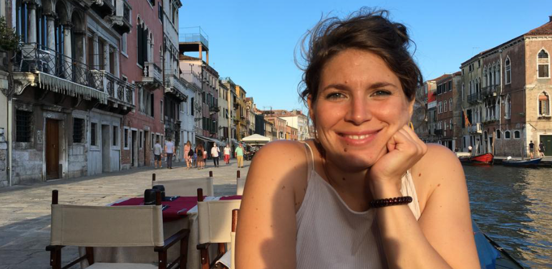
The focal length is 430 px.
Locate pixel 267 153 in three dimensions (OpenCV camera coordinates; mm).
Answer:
(-27, 63, 1425)

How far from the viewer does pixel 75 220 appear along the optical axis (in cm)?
270

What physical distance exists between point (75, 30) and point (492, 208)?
592 inches

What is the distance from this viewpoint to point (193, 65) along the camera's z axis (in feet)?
143

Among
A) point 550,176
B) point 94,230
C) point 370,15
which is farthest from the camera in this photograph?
point 550,176

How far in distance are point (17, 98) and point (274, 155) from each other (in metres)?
13.0

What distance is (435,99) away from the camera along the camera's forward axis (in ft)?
205

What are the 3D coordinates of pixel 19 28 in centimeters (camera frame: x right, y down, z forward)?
(-738, -305, 1227)

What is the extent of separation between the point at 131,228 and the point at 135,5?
22.9m

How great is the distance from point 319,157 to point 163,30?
30.8m

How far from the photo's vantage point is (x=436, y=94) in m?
60.8

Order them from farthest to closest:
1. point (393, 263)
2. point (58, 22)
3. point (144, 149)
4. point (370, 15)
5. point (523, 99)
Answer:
point (523, 99)
point (144, 149)
point (58, 22)
point (370, 15)
point (393, 263)

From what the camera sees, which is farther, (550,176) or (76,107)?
(550,176)

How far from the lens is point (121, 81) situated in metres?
19.4

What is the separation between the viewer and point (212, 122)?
49375 mm

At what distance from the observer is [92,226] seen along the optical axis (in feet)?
8.79

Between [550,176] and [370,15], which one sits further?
[550,176]

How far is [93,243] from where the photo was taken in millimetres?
2664

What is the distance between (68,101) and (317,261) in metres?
15.9

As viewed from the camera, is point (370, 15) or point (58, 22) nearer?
point (370, 15)

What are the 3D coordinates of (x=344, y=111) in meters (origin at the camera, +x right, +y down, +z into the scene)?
(0.22, -0.07, 1.36)

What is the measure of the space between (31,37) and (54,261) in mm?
12186

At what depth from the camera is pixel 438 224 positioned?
1.37 m
